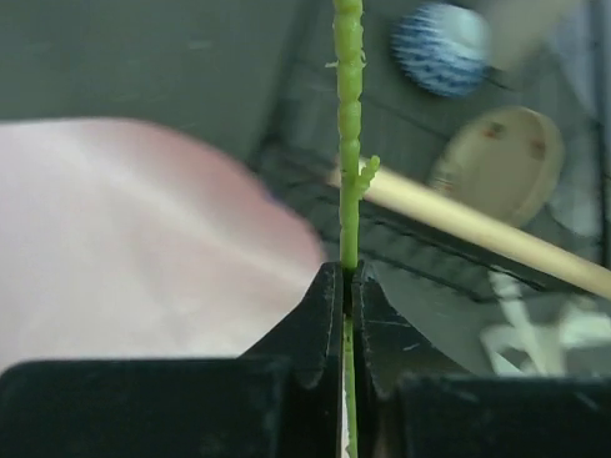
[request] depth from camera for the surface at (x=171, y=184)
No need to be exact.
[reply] 43 cm.
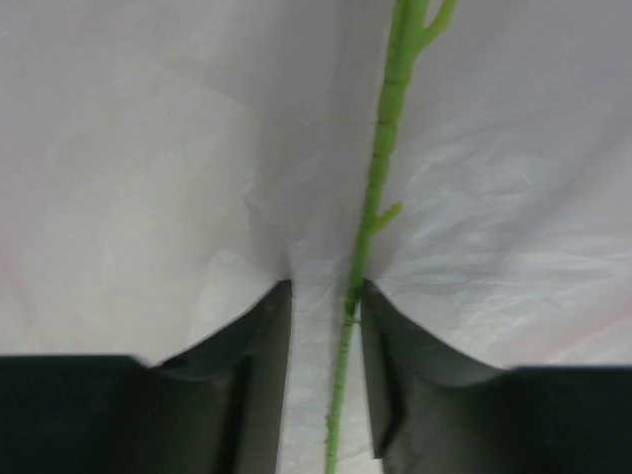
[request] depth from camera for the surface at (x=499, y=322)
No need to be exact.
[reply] 15 cm.
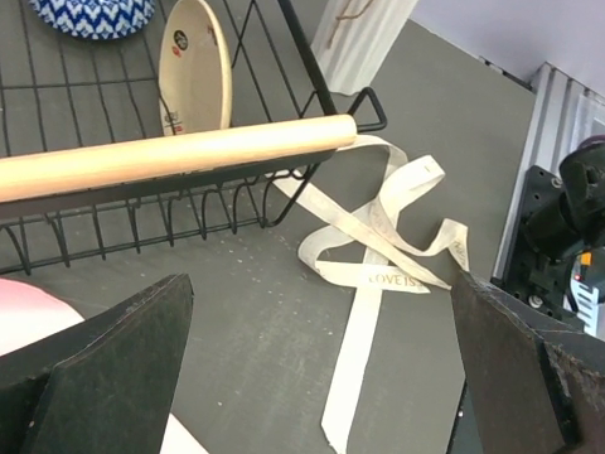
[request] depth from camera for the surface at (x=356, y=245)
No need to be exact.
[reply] 48 cm.
